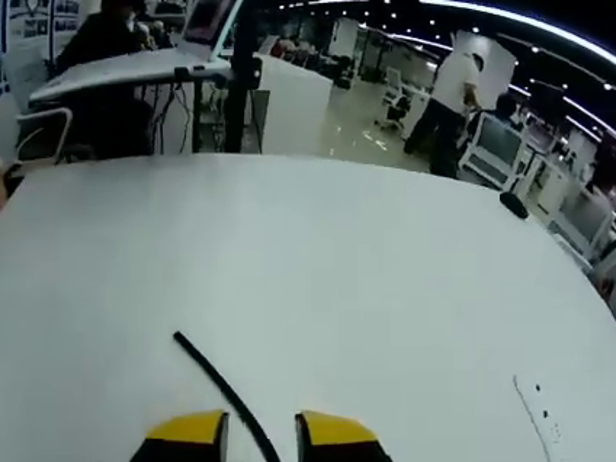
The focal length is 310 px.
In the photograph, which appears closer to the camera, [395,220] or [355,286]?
[355,286]

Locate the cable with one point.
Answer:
[225, 385]

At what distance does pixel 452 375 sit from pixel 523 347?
0.452ft

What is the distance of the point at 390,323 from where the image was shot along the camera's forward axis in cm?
26.2

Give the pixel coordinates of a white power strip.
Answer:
[551, 436]

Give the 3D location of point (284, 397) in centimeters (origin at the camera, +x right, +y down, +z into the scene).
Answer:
(-1.4, 11.1, 18.3)

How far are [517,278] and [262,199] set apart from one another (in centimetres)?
40.6

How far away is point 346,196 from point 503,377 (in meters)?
0.312

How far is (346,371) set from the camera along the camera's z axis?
0.211m

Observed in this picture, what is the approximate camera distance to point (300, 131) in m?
1.865

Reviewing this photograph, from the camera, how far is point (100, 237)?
0.854ft

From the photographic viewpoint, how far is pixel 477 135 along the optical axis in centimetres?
210.2

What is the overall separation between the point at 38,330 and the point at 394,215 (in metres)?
0.441

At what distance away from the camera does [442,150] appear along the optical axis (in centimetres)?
305.6

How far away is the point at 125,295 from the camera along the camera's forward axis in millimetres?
214

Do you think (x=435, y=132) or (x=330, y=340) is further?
(x=435, y=132)

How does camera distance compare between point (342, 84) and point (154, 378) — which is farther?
point (342, 84)

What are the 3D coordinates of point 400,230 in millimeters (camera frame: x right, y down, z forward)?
(125, -4, 401)

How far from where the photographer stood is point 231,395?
0.567ft
